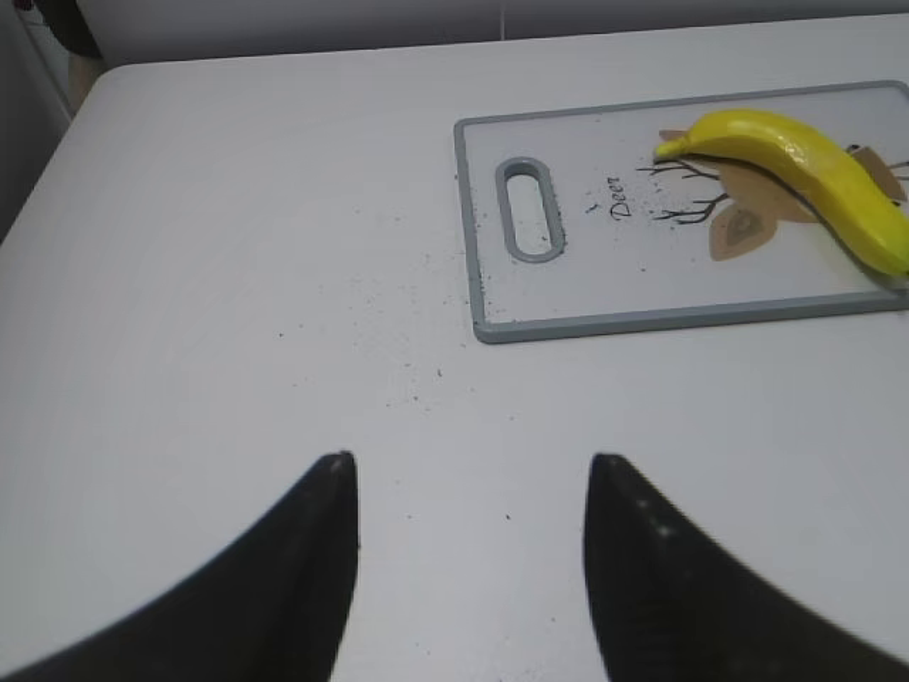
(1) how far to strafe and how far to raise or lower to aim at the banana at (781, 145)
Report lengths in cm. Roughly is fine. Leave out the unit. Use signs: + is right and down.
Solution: (21, -2)
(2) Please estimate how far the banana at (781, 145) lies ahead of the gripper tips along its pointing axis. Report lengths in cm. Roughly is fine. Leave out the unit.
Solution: 38
